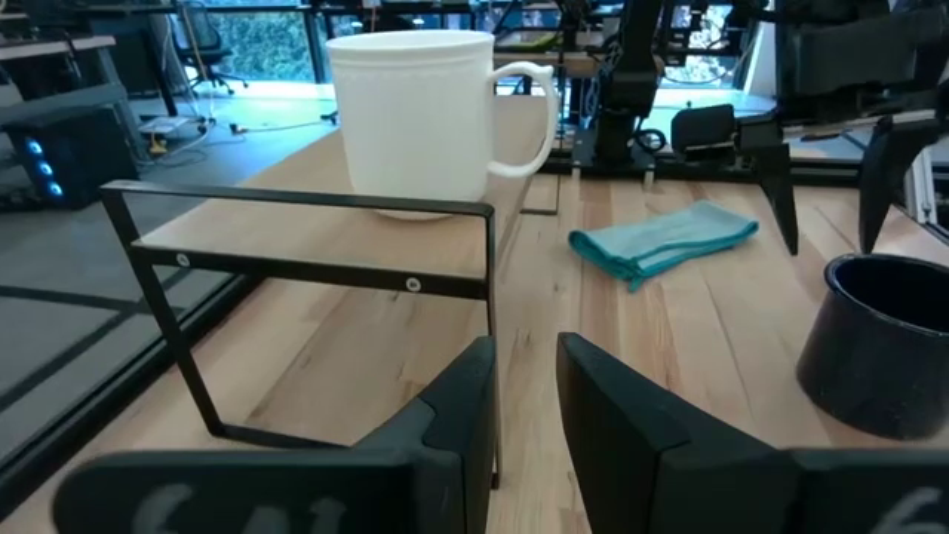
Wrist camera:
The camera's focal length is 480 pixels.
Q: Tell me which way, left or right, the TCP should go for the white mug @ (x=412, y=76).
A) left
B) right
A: A)
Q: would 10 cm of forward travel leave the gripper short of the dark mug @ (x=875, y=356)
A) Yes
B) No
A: A)
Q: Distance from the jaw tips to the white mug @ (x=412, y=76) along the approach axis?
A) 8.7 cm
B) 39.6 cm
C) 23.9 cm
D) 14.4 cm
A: D)
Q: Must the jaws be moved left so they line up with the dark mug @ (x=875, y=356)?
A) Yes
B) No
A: B)
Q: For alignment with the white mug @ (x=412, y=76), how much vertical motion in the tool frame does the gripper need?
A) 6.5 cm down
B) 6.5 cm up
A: B)
